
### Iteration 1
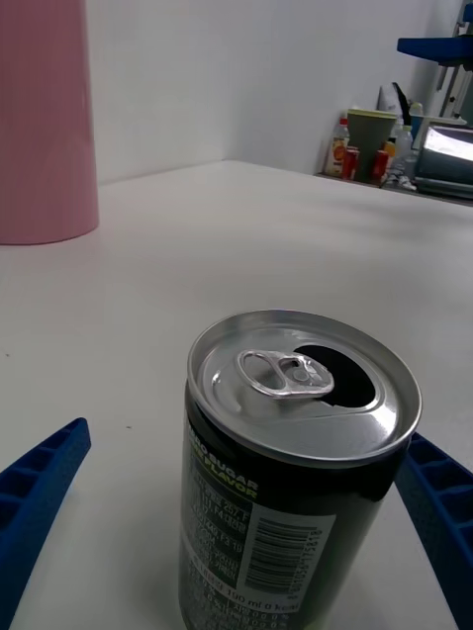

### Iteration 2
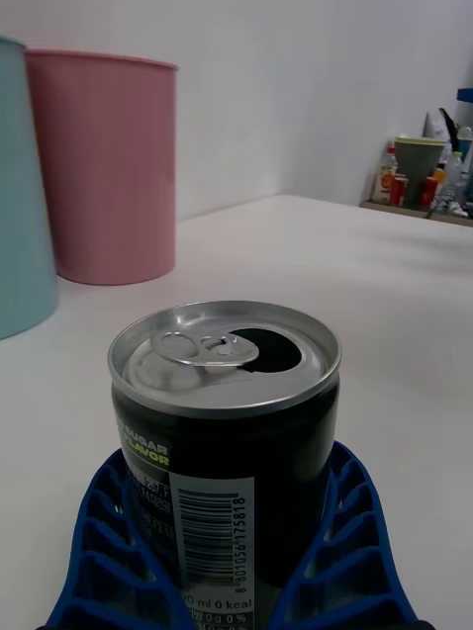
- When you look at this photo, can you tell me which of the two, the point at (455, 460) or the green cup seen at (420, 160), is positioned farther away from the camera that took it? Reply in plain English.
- The farther one is the green cup seen at (420, 160).
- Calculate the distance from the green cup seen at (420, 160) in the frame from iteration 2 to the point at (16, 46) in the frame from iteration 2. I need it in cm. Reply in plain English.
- 162.3 centimeters or so.
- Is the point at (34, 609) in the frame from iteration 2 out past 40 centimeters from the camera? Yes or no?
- No
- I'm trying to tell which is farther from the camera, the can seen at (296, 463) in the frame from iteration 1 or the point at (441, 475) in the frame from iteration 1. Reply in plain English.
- The point at (441, 475) in the frame from iteration 1 is deeper.
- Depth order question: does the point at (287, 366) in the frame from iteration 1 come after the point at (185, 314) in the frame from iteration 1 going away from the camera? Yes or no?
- No
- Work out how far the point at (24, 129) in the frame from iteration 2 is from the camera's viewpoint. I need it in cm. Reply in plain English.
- Approximately 30.2 centimeters.
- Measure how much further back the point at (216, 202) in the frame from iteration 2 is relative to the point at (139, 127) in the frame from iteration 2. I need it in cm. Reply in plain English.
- 39.0 centimeters behind.
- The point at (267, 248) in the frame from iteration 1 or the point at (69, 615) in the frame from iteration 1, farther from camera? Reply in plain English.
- The point at (267, 248) in the frame from iteration 1 is the more distant one.
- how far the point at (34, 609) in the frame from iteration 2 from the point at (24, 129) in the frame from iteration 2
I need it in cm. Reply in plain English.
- The distance is about 31.5 centimeters.
